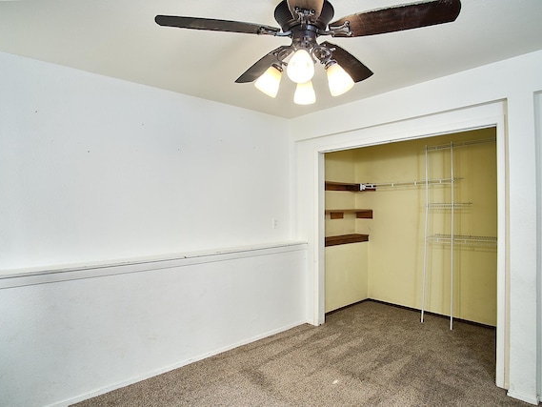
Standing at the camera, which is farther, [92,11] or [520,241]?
[520,241]

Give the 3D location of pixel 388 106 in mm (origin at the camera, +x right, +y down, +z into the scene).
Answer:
(1049, -868, 2946)

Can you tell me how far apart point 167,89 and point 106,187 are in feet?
3.24

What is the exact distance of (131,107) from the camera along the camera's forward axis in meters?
2.77

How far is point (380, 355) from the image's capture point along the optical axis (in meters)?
2.94

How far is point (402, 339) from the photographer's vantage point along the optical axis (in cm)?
327

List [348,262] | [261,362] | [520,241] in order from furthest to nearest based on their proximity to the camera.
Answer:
[348,262] > [261,362] > [520,241]

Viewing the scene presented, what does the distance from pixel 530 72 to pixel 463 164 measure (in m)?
1.62

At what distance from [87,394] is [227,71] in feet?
8.22

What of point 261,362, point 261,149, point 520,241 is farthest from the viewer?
point 261,149

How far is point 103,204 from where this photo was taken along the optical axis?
103 inches

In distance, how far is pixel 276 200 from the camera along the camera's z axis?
376cm

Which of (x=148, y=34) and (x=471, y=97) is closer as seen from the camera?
(x=148, y=34)

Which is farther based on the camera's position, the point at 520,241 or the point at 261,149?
the point at 261,149

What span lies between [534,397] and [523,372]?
160 mm

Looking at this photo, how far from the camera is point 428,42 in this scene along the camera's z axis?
205 cm

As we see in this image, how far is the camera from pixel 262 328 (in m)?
3.40

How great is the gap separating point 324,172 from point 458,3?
9.25 ft

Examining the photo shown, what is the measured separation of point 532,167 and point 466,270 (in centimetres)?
185

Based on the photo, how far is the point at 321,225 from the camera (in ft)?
12.4

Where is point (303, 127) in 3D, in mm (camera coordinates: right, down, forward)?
(368, -859, 3751)

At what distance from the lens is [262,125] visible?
3.64 m

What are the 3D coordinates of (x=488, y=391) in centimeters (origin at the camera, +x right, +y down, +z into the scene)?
(155, 134, 233)
